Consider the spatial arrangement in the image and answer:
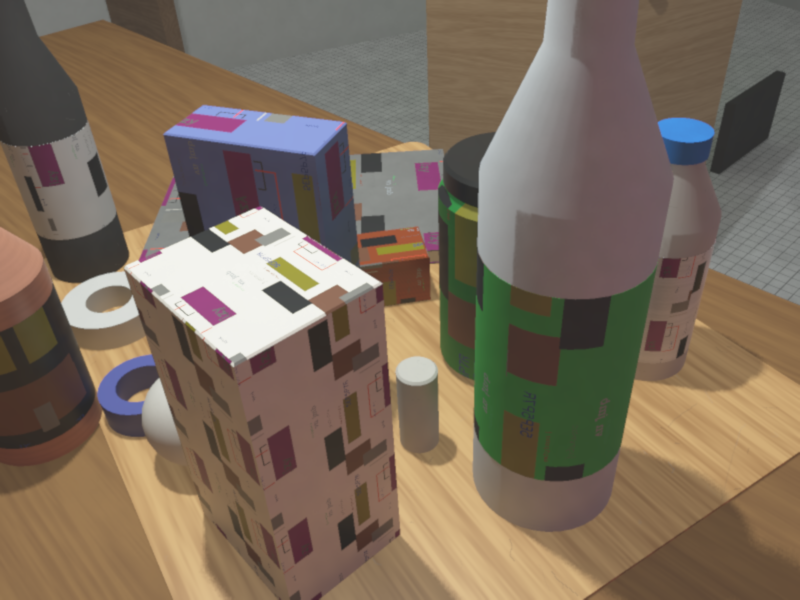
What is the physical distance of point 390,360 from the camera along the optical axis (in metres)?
0.49

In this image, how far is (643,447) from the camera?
16.76 inches

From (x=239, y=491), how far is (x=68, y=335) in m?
0.17

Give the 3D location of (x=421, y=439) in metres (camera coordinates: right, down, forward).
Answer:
(0.012, 0.078, 0.421)

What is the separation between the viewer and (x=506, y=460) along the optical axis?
1.196 ft

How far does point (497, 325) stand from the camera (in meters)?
0.32

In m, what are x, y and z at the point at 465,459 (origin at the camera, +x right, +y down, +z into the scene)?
(0.037, 0.090, 0.425)

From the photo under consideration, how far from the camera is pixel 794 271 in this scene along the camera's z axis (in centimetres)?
177.8

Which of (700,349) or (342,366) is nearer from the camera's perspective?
(342,366)

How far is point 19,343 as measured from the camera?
0.39 meters

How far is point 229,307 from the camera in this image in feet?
0.92

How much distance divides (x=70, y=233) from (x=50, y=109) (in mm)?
94

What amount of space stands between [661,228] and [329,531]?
19.4 cm

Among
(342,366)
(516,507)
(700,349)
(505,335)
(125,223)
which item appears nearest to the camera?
(342,366)

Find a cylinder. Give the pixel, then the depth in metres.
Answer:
(418,404), 0.404 metres

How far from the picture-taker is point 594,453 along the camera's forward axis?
1.157ft

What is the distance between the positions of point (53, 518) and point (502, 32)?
1.31m

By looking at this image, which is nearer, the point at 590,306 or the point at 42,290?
the point at 590,306
